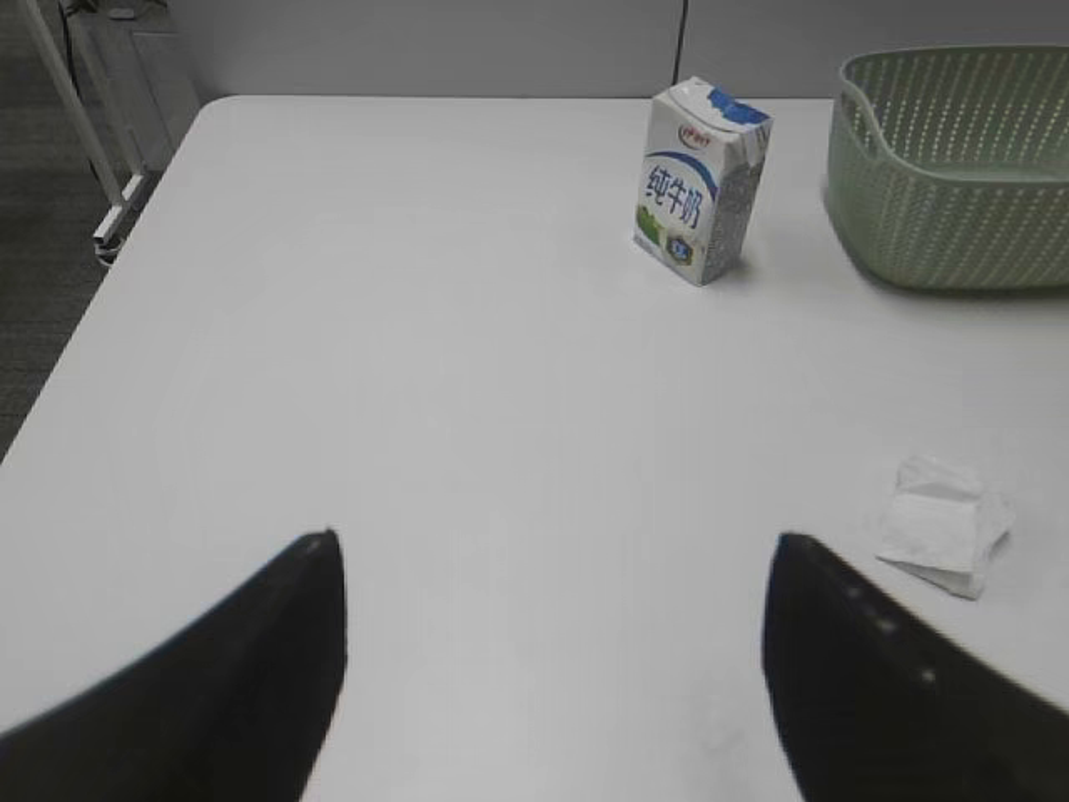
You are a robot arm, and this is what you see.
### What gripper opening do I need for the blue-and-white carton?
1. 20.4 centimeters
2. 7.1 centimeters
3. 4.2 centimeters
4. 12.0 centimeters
2

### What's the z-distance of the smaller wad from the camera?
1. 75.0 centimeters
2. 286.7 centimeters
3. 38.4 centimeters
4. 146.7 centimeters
3

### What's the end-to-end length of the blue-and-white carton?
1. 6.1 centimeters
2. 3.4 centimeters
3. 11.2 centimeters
3

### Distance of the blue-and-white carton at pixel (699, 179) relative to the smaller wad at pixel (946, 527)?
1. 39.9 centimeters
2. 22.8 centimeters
2

